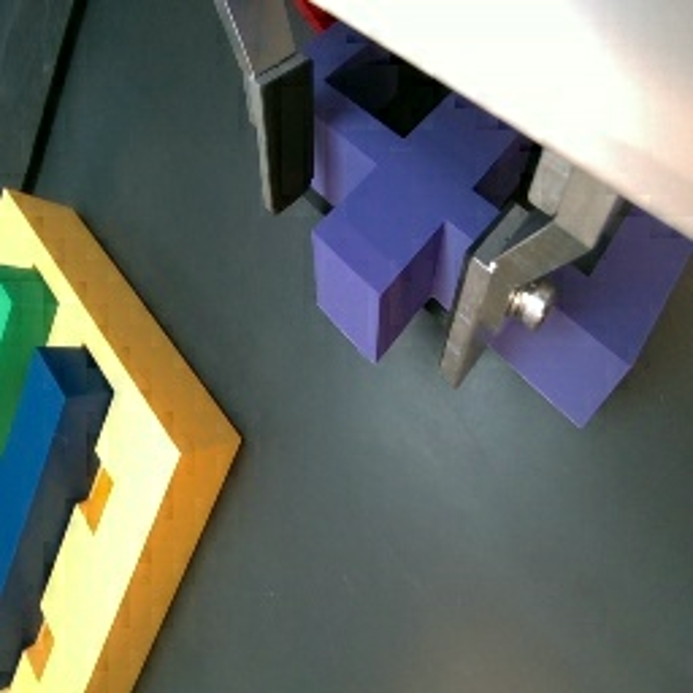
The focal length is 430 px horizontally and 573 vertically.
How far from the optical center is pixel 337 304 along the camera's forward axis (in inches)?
6.05

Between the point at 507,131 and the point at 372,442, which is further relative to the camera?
the point at 372,442

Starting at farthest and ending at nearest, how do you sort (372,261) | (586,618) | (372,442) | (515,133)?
(372,442), (586,618), (515,133), (372,261)

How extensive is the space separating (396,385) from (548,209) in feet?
0.441

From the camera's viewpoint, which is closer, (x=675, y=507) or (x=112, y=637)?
(x=675, y=507)

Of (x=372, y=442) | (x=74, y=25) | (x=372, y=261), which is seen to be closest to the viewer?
(x=372, y=261)

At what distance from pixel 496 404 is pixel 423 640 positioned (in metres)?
0.100

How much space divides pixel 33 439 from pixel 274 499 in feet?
0.465

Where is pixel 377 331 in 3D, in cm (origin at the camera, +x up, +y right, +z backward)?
(0.5, 1.3, -14.3)

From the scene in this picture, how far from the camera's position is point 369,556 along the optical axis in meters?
0.233

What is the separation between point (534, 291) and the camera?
12.1cm

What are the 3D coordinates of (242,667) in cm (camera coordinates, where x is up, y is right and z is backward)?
(-15.5, -6.2, -27.3)

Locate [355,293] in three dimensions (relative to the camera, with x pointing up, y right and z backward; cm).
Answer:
(1.4, 0.6, -14.0)

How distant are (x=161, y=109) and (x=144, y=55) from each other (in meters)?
0.041

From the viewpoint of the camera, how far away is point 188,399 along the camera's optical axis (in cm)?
26.5

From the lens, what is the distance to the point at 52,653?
279 millimetres

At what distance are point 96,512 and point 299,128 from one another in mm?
234

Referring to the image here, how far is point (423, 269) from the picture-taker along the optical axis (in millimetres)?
147

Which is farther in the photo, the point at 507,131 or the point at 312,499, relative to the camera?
the point at 312,499

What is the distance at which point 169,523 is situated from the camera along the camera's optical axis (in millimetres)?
249

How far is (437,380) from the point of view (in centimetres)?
21.7

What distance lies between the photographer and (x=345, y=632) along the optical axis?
239 millimetres

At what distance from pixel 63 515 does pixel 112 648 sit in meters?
0.070
